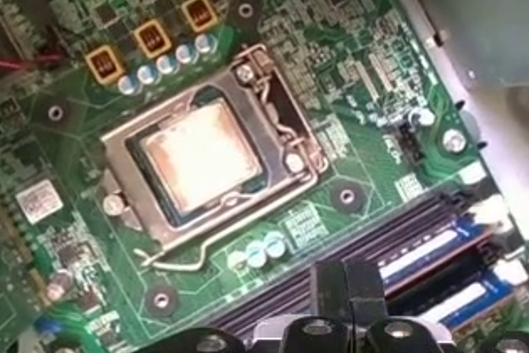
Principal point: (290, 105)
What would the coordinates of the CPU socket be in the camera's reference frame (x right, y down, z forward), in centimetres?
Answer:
(-2.3, 1.6, 22.9)
